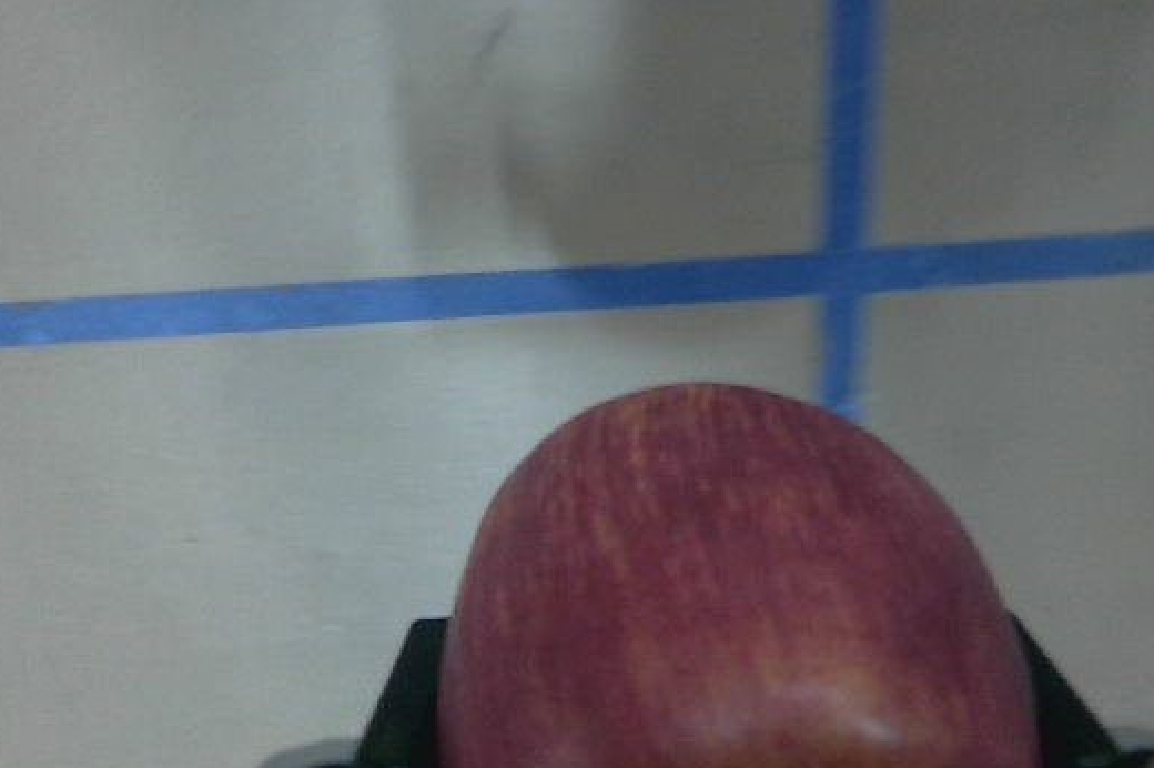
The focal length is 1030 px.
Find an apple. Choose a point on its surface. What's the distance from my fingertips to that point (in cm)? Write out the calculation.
Where the fingertips would meet: pixel (709, 655), depth ≈ 16.0 cm
Apple: pixel (724, 613), depth ≈ 11.3 cm
Ahead = object depth - fingertip depth = 11.3 - 16.0 = -4.7 cm
Right of the fingertips ≈ -0.2 cm
Down from the fingertips ≈ -2.1 cm
Total distance = √(ahead² + right² + down²) = √((-4.7)² + (-0.2)² + (-2.1)²) = 5.2 cm
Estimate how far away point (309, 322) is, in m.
0.21
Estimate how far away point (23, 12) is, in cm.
18.9
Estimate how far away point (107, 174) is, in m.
0.20
